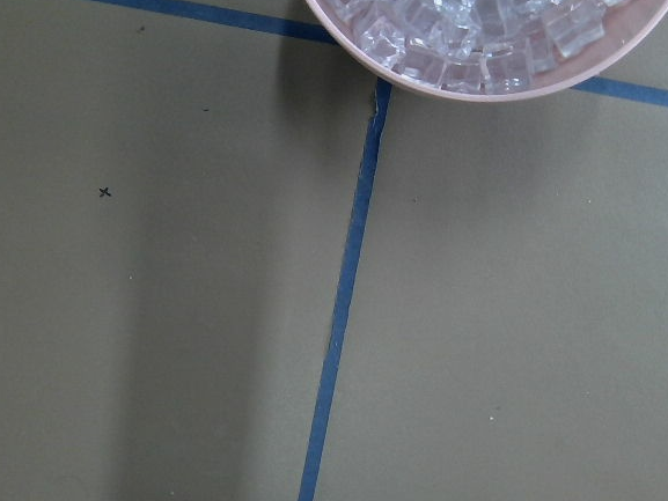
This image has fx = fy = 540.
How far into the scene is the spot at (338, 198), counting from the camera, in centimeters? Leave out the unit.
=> 35
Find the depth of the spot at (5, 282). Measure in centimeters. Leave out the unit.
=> 36
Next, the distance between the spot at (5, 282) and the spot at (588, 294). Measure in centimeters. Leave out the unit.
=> 39
